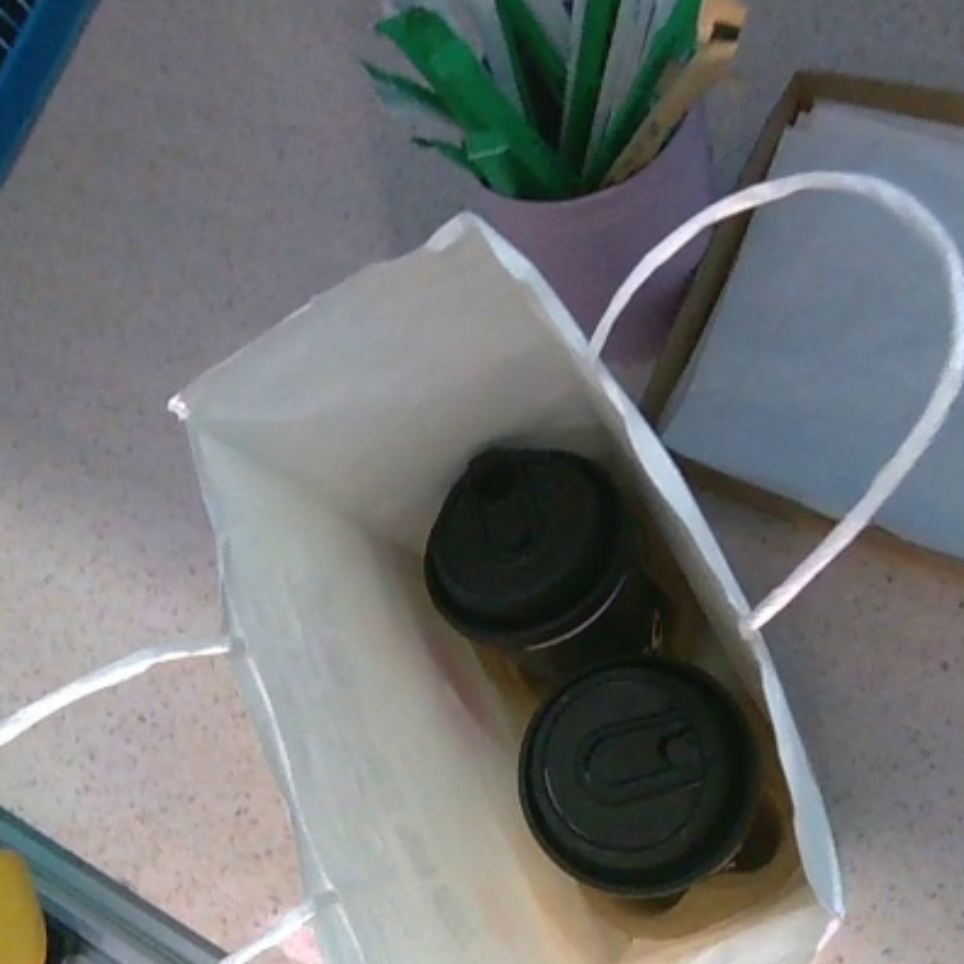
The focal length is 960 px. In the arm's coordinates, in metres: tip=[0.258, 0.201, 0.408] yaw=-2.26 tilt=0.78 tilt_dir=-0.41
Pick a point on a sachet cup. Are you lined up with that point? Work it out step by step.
Sachet cup: at (636, 198)
Going straight down, the gripper lands at: (704, 842)
Gap right in the image ≈ -0.009 m
Gap up in the image ≈ 0.255 m
Image right, in the arm's axes = (cos(yaw), sin(yaw)) = (cos(-2.26), sin(-2.26)) = (-0.636, -0.772)
Image up, in the arm's axes = (-sin(yaw), cos(yaw)) = (0.772, -0.636)
Move = gap right × image right + gap up × image up = -0.009 × (-0.636, -0.772) + 0.255 × (0.772, -0.636) = (0.203, -0.155) m
New position = tip + move = (0.258, 0.201) + (0.203, -0.155) = (0.461, 0.046) m
Length of the move = √(0.203² + (-0.155)²) = 0.255 m
Lined up (within 0.02 m)? 0.255 ≥ 0.02, so no
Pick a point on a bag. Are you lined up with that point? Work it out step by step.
Bag: at (324, 733)
Going straight down, the gripper lands at: (704, 842)
Gap right in the image ≈ -0.106 m
Gap up in the image ≈ 0.034 m
Image right, in the arm's axes = (cos(yaw), sin(yaw)) = (cos(-2.26), sin(-2.26)) = (-0.636, -0.772)
Image up, in the arm's axes = (-sin(yaw), cos(yaw)) = (0.772, -0.636)
Move = gap right × image right + gap up × image up = -0.106 × (-0.636, -0.772) + 0.034 × (0.772, -0.636) = (0.094, 0.060) m
New position = tip + move = (0.258, 0.201) + (0.094, 0.060) = (0.352, 0.261) m
Length of the move = √(0.094² + 0.060²) = 0.112 m
Lined up (within 0.02 m)? 0.112 ≥ 0.02, so no
